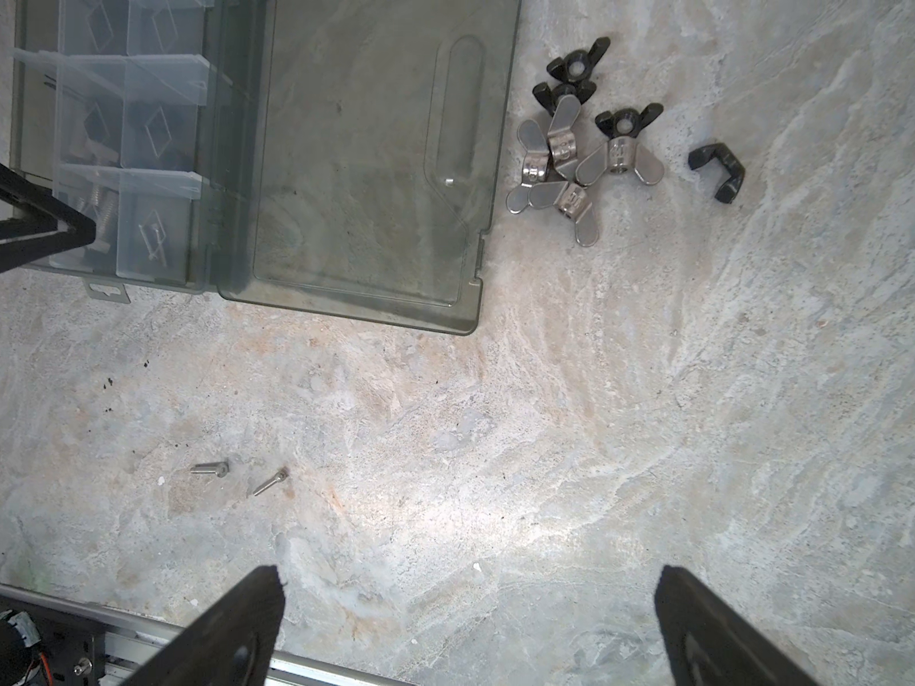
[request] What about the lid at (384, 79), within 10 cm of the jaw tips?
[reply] no
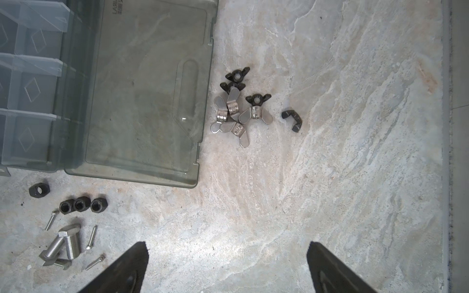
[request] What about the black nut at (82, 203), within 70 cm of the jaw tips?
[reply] yes
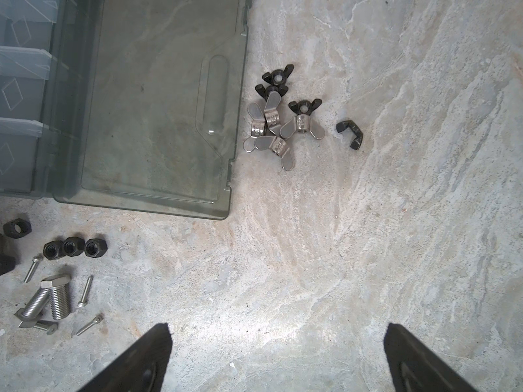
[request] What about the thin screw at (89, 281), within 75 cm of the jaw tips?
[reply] yes
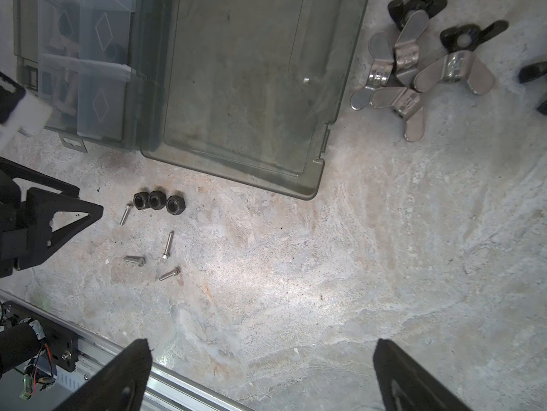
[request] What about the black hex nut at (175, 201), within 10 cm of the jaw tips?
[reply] no
